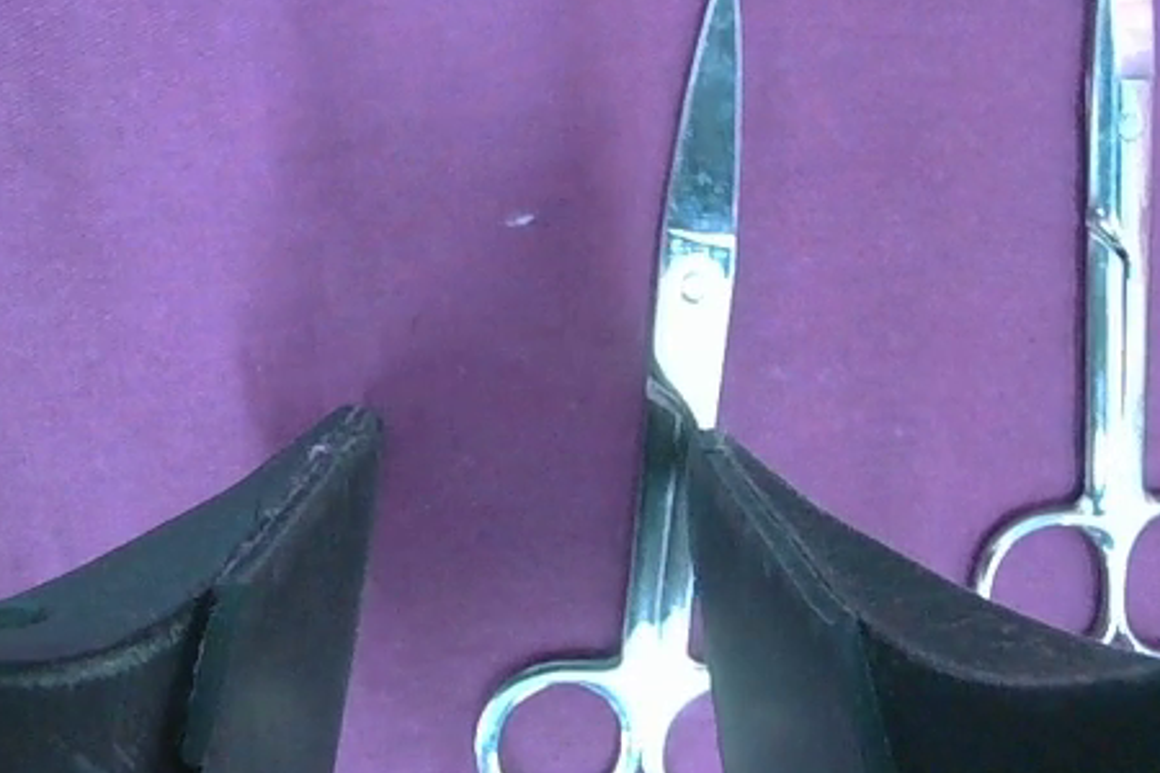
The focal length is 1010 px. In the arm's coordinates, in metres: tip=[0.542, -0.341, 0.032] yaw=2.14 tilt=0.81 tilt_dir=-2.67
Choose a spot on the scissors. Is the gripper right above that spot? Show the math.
Scissors: pixel (1117, 508)
Going straight down, the gripper lands at: (527, 439)
Error right in the image ≈ 0.097 m
Error up in the image ≈ -0.011 m
Image right, in the arm's axes = (cos(yaw), sin(yaw)) = (cos(2.14), sin(2.14)) = (-0.539, 0.842)
Image up, in the arm's axes = (-sin(yaw), cos(yaw)) = (-0.842, -0.539)
Move = error right · image right + error up · image up = 0.097 · (-0.539, 0.842) + (-0.011) · (-0.842, -0.539) = (-0.043, 0.088) m
Target = tip + move = (0.542, -0.341) + (-0.043, 0.088) = (0.499, -0.253) m
Distance to move = √((-0.043)² + 0.088²) = 0.098 m
Lined up (within 0.02 m)? 0.098 ≥ 0.02, so no
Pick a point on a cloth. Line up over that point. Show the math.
Cloth: pixel (246, 32)
Going straight down, the gripper lands at: (527, 439)
Error right in the image ≈ -0.041 m
Error up in the image ≈ 0.058 m
Image right, in the arm's axes = (cos(yaw), sin(yaw)) = (cos(2.14), sin(2.14)) = (-0.539, 0.842)
Image up, in the arm's axes = (-sin(yaw), cos(yaw)) = (-0.842, -0.539)
Move = error right · image right + error up · image up = -0.041 · (-0.539, 0.842) + 0.058 · (-0.842, -0.539) = (-0.027, -0.066) m
Target = tip + move = (0.542, -0.341) + (-0.027, -0.066) = (0.515, -0.407) m
Distance to move = √((-0.027)² + (-0.066)²) = 0.071 m
Lined up before moving (within 0.02 m)? 0.071 ≥ 0.02, so no
